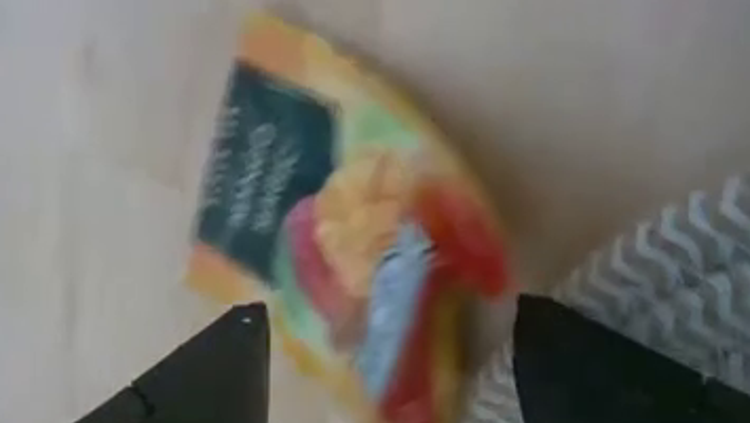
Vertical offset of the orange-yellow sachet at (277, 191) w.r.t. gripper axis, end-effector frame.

1.1 centimeters up.

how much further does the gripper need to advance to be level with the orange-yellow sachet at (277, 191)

3.0 centimeters.

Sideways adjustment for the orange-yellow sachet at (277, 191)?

1.9 centimeters left.

